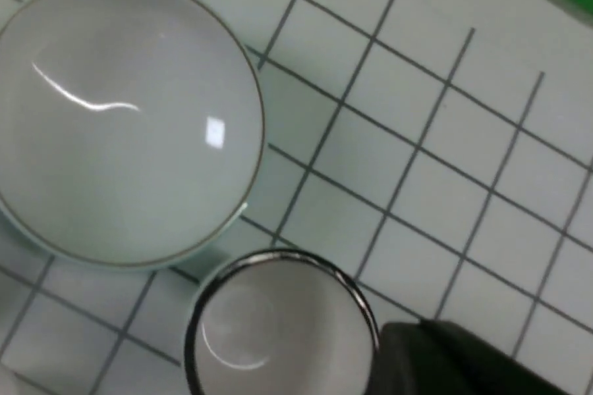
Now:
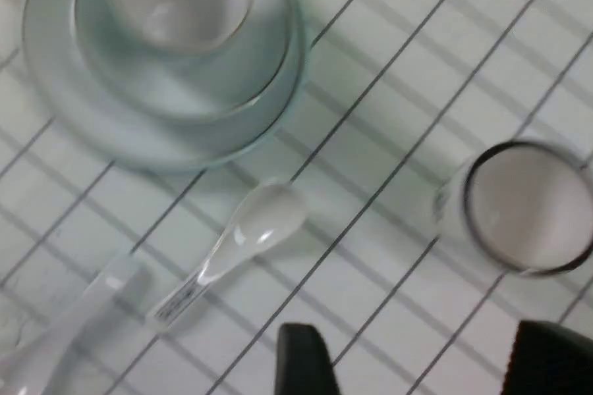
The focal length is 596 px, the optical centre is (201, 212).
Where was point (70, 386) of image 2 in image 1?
out of view
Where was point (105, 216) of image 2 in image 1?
out of view
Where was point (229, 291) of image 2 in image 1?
out of view
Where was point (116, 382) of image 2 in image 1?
out of view
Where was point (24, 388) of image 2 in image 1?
out of view
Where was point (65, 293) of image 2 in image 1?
out of view
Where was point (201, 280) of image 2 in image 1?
out of view
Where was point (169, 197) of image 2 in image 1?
out of view
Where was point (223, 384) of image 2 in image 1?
out of view
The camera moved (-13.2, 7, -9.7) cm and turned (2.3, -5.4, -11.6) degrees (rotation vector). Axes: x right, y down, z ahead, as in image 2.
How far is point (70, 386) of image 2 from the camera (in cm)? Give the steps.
Same point in image 1: out of view, so can't triangulate
Depth ≈ 37.0 cm
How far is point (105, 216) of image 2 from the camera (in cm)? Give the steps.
Same point in image 1: out of view, so can't triangulate
Depth ≈ 38.2 cm
